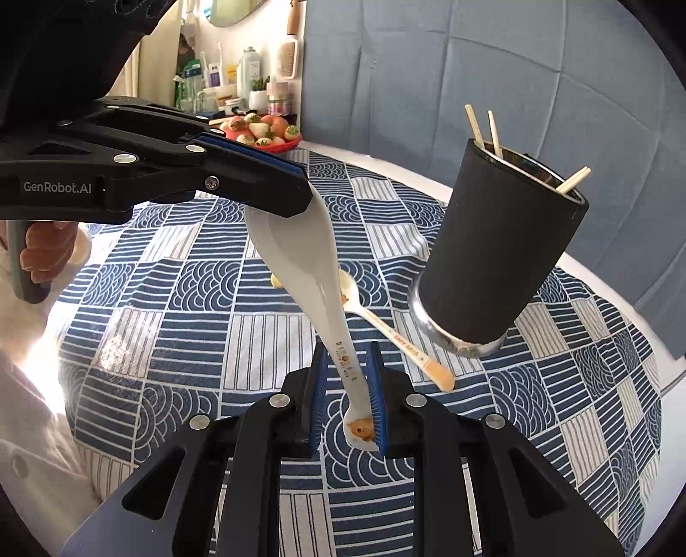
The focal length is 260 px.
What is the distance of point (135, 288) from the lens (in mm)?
229

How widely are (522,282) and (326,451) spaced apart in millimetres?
181

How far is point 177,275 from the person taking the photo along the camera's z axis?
0.25m

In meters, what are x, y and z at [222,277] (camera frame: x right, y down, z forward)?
(-0.124, -0.009, 0.255)

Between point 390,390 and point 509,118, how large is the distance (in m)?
0.47

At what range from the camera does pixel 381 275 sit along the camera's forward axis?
274 mm

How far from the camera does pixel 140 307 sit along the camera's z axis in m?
0.21

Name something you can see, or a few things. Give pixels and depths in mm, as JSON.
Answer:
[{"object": "black holder", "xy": [497, 253], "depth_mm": 154}, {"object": "worktop", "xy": [180, 309], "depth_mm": 220}, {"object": "white ceramic spoon", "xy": [309, 274], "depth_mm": 107}]

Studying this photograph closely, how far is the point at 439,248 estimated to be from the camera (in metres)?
0.21

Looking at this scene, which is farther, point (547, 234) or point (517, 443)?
point (547, 234)

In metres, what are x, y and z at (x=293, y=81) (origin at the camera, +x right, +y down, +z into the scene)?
(-0.128, -0.538, 0.534)

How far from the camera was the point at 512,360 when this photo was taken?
21.1 centimetres

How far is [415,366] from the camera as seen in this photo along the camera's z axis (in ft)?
0.67

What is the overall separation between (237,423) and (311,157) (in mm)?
542

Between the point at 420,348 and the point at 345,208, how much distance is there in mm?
235

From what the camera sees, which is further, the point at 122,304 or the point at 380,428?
the point at 122,304

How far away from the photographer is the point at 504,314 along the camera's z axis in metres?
0.18

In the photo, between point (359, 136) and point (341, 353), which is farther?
point (359, 136)
